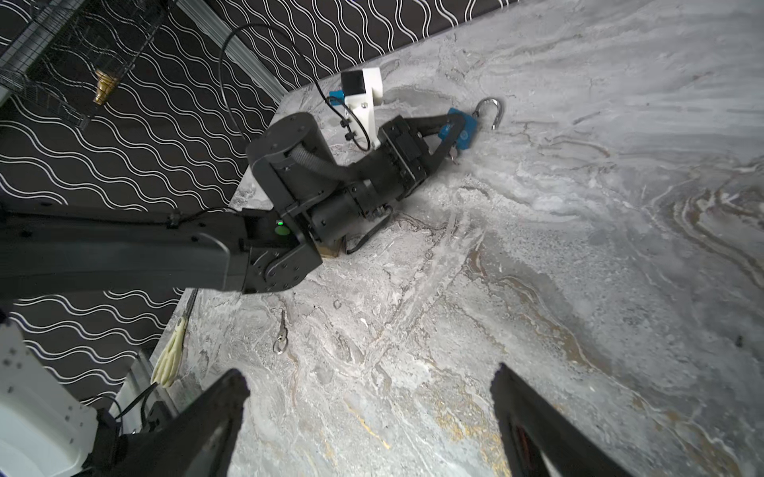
If the gripper heads right from where it is now, is it moving toward the padlock at <467, 138>?
Yes
With this view, which vertical direction should the gripper go to line up with the padlock at <467, 138>?
up
The padlock at <467, 138> is fixed in place; which horizontal direction should the small silver key at <281, 337> be shifted to reach it?
right
